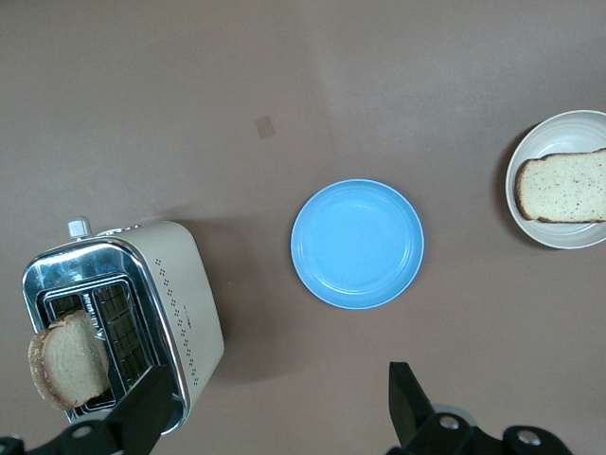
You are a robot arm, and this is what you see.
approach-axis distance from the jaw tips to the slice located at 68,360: 22.5 cm
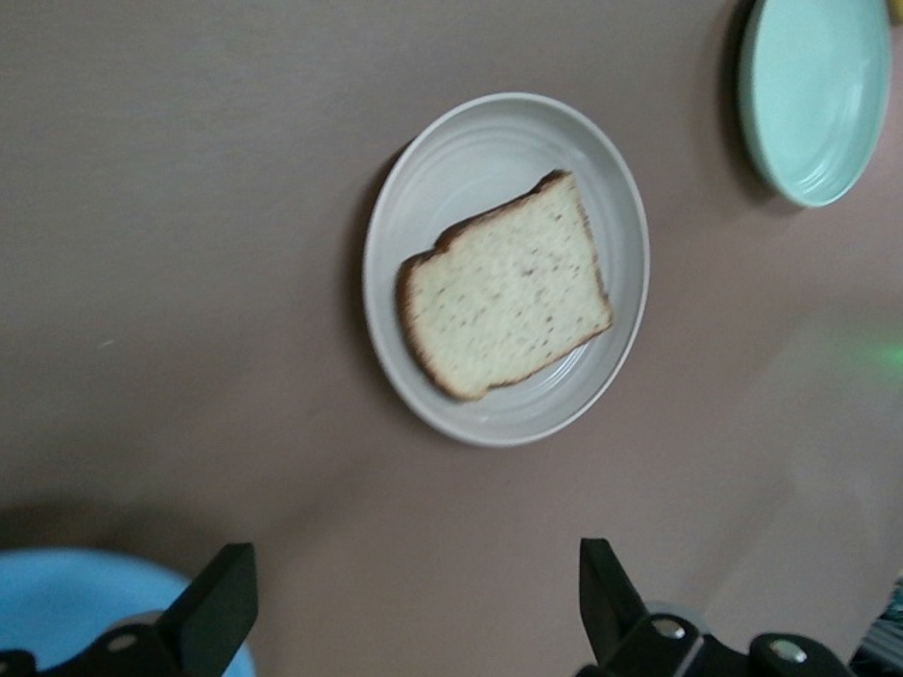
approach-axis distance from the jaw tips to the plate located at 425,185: 14.2 cm
